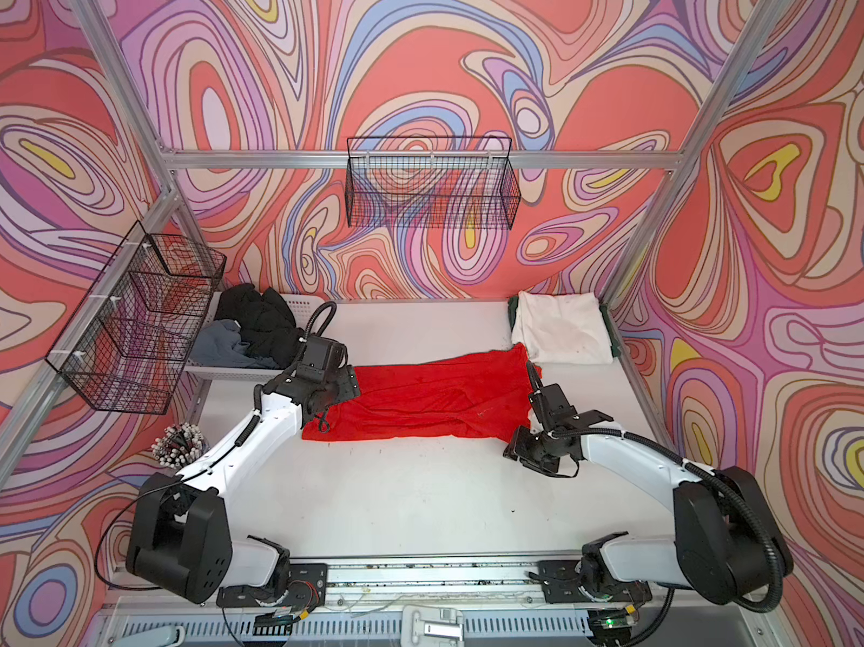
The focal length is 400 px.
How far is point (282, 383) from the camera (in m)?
0.617
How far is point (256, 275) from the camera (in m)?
1.207
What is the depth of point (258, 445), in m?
0.502
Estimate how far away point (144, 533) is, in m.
0.425
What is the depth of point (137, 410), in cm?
70.4
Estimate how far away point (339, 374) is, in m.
0.786
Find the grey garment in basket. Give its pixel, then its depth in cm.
(218, 345), 100.7 cm
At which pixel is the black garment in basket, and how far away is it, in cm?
(270, 331), 100.5 cm
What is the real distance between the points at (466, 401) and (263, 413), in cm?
58.5
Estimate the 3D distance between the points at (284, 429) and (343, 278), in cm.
73.7
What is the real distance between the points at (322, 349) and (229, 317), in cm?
56.5
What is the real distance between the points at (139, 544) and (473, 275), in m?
1.037
